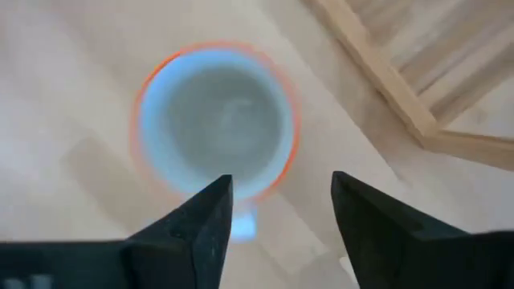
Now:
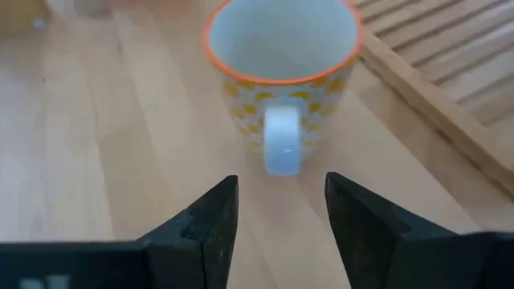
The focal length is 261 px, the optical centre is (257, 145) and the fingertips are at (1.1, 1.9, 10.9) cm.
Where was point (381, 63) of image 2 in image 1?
[326, 13]
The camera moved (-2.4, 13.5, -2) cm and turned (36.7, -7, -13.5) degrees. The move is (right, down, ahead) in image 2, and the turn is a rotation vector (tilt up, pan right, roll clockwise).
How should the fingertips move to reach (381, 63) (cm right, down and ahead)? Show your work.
Same point in image 1: (326, 13)
Lens distortion: small
With the camera's turn undone = (326, 13) rotated by (-36.7, 7, 13.5) degrees = (364, 210)
Shift in y = 210 − 63 = 147 px
Pixels from centre = 210 − 145 = 65 px
Depth = (focal length × move down − pixels from centre × move ahead) ÷ shift = (261 × 13.5 − 65 × (-2)) ÷ 147 = (3523.5 − (-130)) ÷ 147 = 3653.5 ÷ 147 = 24.9 cm
Right of the camera = (x − centre x) × depth ÷ focal length = (381 − 257) × 24.9 ÷ 261 = 11.8 cm
Down from the camera = (y − centre y) × depth ÷ focal length = (63 − 145) × 24.9 ÷ 261 = -7.8 cm
From the fingertips = (right, down, depth) − fingertips = (11.8, -7.8, 24.9) − (1.1, 1.9, 10.9) = (10.7, -9.7, 14.0) cm
Is that point where the fingertips would close? no
